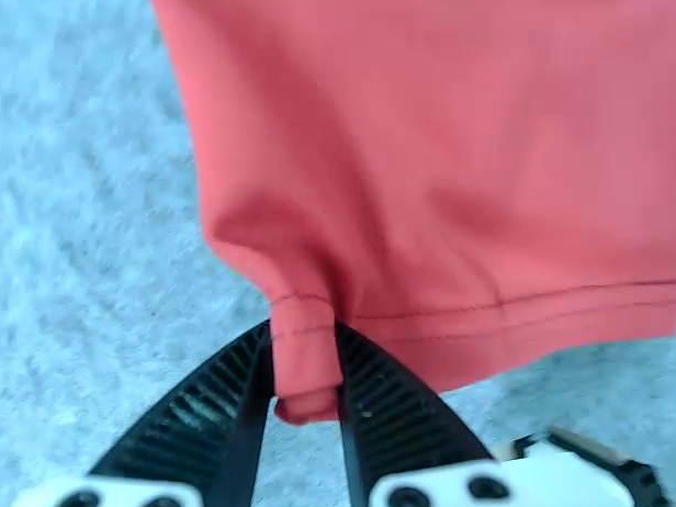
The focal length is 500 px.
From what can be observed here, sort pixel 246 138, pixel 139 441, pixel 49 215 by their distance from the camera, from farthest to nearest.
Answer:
pixel 49 215 > pixel 246 138 > pixel 139 441

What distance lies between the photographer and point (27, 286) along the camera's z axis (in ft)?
0.77

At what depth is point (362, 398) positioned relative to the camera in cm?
10.1

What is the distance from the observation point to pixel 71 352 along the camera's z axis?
23.9 centimetres

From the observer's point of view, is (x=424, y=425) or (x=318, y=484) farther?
(x=318, y=484)

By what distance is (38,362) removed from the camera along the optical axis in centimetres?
23.8

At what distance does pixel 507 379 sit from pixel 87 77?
24.8 cm

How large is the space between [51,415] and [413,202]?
0.20m

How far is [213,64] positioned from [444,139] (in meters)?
0.08

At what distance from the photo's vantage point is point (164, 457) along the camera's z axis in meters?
0.08

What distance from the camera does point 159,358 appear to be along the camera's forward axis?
0.24 metres

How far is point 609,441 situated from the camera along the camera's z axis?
269 millimetres

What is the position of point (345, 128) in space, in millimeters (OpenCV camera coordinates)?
(2, -41, 165)

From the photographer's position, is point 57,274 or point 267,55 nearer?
point 267,55

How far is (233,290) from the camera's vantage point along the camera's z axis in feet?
0.79

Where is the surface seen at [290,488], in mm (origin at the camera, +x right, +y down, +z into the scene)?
(-25, 121, 258)

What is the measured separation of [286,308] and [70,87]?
0.17 metres

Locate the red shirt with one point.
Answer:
[446, 170]
